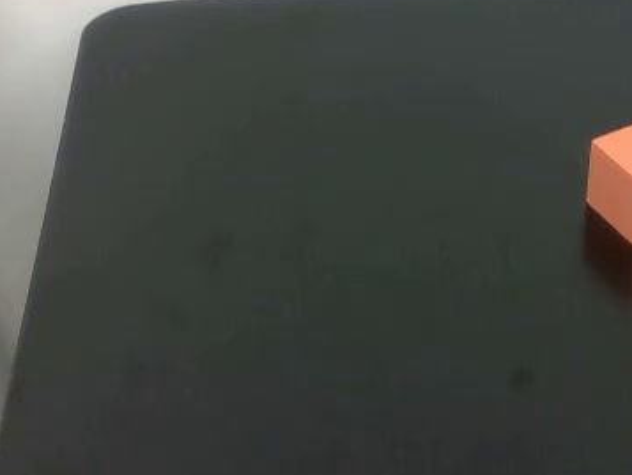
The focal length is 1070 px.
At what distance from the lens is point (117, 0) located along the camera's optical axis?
2.315 feet

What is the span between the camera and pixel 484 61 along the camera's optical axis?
1.990ft

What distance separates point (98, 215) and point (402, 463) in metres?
0.212

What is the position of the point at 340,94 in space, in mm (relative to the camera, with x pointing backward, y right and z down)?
(-594, 14, -79)

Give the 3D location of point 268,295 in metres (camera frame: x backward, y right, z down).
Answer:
(-0.475, -0.021, 0.025)

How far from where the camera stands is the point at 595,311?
449 millimetres

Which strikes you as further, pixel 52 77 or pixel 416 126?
pixel 52 77

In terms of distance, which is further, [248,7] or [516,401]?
[248,7]

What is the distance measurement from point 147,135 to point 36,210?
268 millimetres

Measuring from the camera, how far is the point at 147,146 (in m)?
0.571

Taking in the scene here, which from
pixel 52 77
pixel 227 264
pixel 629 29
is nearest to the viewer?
pixel 227 264

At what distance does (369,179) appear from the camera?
0.533m

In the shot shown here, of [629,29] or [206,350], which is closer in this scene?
[206,350]

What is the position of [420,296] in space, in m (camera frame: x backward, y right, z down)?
(-0.465, 0.045, 0.026)

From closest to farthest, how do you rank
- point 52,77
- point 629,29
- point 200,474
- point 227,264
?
1. point 200,474
2. point 227,264
3. point 629,29
4. point 52,77

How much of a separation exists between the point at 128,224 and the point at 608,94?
0.261 meters

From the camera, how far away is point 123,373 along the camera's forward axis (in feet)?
1.468

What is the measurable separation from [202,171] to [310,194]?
60 mm

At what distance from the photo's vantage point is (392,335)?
0.449 m

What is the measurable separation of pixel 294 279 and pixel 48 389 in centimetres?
11.3

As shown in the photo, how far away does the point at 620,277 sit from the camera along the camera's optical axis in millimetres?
464

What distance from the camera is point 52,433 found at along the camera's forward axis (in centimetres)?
42.7

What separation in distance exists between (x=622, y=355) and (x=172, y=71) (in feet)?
1.049
